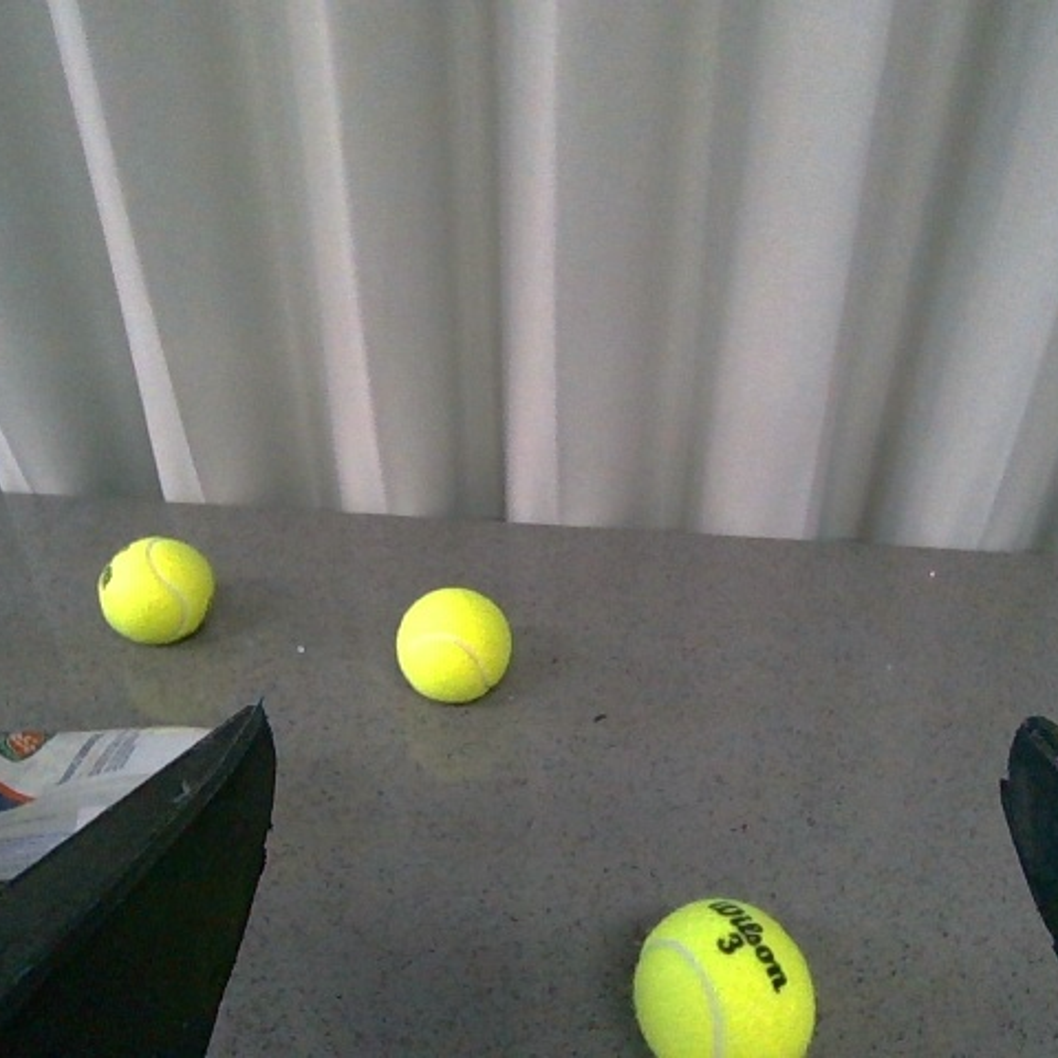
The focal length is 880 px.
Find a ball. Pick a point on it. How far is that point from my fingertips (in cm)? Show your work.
Where the fingertips would meet: at (623, 736), depth ≈ 10.0 cm
Ball: at (721, 986), depth ≈ 31.0 cm
Ahead = object depth - fingertip depth = 31.0 - 10.0 = 21.0 cm
Right of the fingertips ≈ 5.2 cm
Down from the fingertips ≈ 13.7 cm
Straight-line distance = √(ahead² + right² + down²) = √(21.0² + 5.2² + 13.7²) = 25.6 cm
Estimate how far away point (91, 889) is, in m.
0.070
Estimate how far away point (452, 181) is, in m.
0.607
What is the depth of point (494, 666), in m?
0.513
